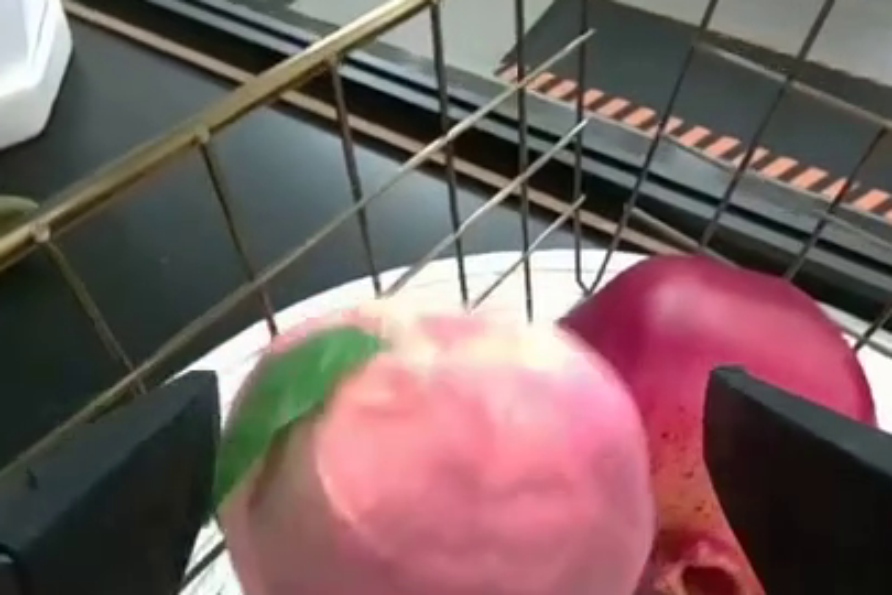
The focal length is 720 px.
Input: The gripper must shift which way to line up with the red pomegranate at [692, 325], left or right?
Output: Right.
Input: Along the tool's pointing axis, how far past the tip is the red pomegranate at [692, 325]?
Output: 4.5 centimetres.
